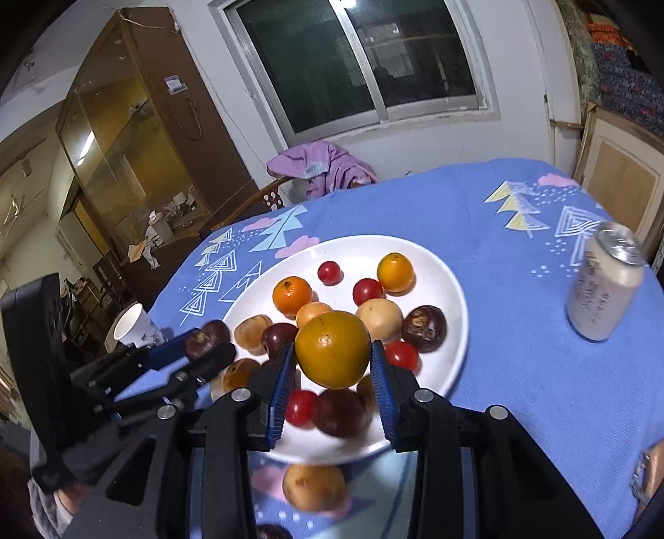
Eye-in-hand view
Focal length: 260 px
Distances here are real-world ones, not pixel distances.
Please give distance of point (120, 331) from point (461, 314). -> 45.6 centimetres
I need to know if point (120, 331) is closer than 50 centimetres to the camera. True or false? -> true
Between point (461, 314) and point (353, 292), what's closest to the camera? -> point (461, 314)
